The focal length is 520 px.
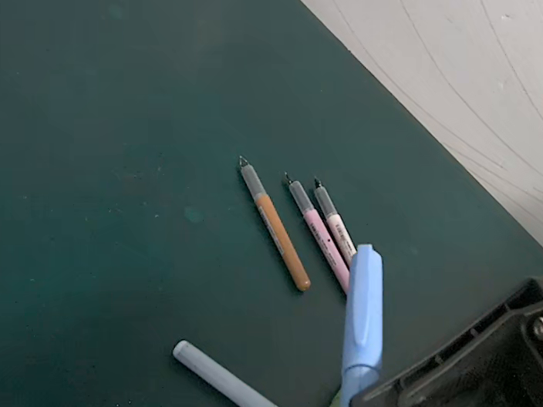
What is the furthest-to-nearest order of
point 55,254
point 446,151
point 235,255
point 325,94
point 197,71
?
point 446,151, point 325,94, point 197,71, point 235,255, point 55,254

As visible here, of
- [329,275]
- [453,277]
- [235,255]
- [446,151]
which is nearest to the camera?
[235,255]

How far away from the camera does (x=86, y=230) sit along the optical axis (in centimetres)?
35.0

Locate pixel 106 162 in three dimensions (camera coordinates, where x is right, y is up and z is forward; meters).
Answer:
(-0.107, 0.026, 0.392)

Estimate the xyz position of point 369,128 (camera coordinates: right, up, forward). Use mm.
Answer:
(116, 81, 589)

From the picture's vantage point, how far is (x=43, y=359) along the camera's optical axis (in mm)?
289

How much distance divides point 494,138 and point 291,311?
430 mm

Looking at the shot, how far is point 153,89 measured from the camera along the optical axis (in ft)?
1.53

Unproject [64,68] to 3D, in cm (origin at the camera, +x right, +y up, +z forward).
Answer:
(-14.7, 9.4, 43.4)

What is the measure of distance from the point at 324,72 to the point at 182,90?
0.21 meters

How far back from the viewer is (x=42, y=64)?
42.7 cm

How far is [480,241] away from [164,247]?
34.7 cm

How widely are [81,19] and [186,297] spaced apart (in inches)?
10.27

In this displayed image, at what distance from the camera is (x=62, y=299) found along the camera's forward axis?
1.030 ft

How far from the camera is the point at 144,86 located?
0.46 metres

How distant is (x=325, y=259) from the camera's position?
0.42 m

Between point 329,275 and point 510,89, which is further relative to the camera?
point 510,89

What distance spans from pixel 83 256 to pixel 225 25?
1.101ft

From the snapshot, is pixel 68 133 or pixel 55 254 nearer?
pixel 55 254

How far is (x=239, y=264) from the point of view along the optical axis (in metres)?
0.38

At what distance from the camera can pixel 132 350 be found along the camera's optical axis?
1.015 feet

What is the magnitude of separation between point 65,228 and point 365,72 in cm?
45.2

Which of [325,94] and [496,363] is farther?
[325,94]
